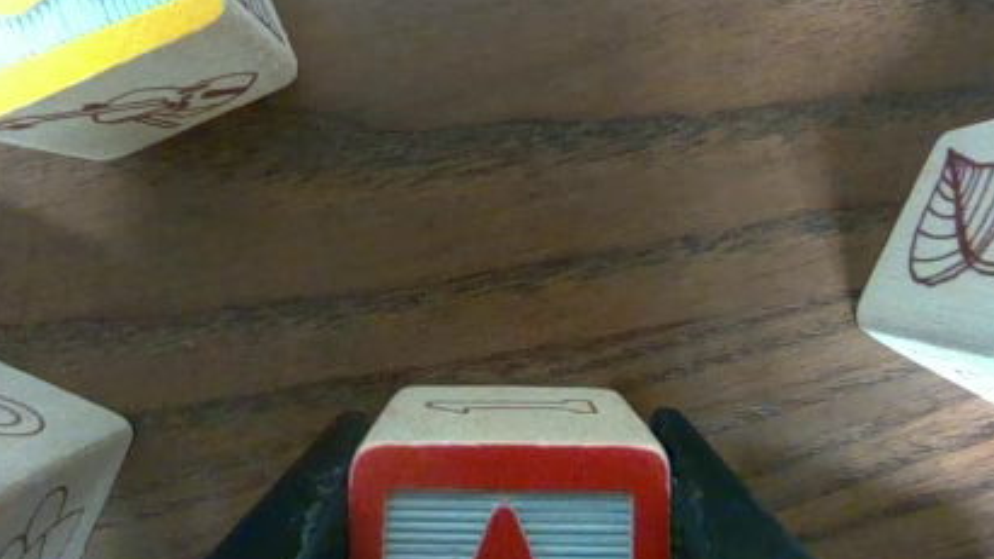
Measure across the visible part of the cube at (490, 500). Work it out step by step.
Physical span ~ 2.9 cm
Opposite edges: (349, 500), (668, 500)
Apparent span = 668 - 349 = 319 px
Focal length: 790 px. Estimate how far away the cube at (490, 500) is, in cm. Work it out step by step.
Depth = focal length * physical span / apparent span = 790 * 2.9 / 319 = 7.2 cm
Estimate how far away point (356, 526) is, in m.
0.07
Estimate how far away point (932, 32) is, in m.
0.11
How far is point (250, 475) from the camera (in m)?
0.10
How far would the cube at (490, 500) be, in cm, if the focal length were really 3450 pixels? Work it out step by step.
Depth = focal length * physical span / apparent span = 3450 * 2.9 / 319 = 31.4 cm
